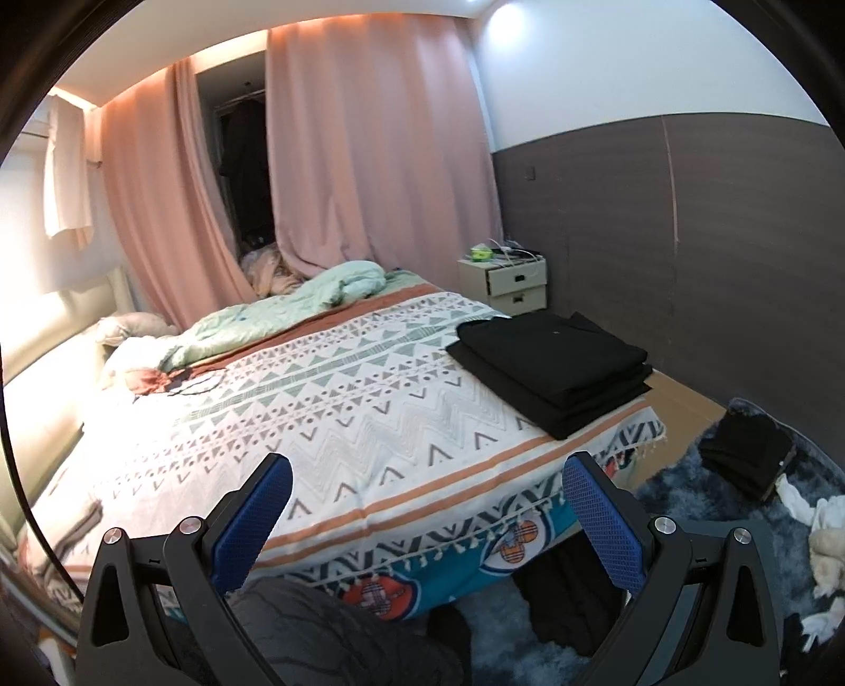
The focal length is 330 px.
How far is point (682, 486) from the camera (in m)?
0.71
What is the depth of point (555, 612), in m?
0.52
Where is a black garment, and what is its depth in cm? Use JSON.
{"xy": [567, 589], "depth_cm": 55.1}
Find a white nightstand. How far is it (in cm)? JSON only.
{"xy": [512, 289], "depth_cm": 180.9}
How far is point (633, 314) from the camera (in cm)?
131.7
